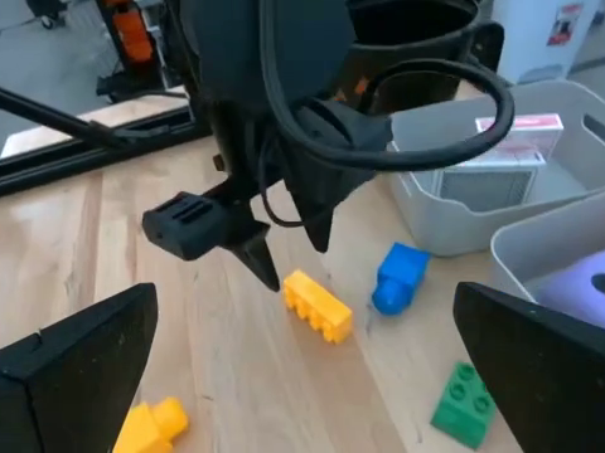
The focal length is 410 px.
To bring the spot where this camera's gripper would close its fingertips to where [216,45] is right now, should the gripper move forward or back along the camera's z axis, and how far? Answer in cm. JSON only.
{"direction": "forward", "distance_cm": 4.0}

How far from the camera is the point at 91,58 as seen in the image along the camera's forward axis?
250.9 centimetres

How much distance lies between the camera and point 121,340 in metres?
0.082

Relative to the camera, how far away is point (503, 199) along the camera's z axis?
398 mm

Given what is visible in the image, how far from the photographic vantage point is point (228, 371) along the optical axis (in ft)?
1.101

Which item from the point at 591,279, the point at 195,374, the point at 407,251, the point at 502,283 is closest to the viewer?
the point at 591,279

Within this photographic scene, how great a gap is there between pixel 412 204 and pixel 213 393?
239mm

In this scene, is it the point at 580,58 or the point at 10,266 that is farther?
the point at 580,58

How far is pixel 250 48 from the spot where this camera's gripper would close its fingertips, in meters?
0.100

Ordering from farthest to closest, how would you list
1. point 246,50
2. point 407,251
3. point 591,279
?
point 407,251
point 591,279
point 246,50

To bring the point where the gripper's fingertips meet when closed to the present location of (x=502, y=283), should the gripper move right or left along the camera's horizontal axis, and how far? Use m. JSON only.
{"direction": "right", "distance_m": 0.137}

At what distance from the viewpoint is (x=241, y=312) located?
375 millimetres

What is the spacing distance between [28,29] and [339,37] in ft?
15.670

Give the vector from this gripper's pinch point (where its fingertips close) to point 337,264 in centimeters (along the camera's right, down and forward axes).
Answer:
(3.2, 1.8, 29.2)

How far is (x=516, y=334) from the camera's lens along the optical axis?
8.7cm

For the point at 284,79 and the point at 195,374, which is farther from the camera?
the point at 195,374

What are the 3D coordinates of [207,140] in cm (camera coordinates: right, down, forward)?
(-13.9, -12.5, 58.1)

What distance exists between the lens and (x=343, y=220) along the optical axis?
0.441 meters

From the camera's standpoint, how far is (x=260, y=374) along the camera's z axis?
332mm

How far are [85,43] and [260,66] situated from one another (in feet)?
9.470

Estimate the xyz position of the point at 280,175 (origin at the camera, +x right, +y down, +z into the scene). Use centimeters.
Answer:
(-1.4, -3.1, 25.1)

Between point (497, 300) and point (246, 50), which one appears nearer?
point (497, 300)

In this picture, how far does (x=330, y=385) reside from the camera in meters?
0.321

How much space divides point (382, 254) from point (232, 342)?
0.544 ft

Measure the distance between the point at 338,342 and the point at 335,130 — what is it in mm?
195

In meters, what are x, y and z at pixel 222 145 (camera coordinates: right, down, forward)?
(-0.050, -0.050, 0.249)

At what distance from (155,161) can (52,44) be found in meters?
3.674
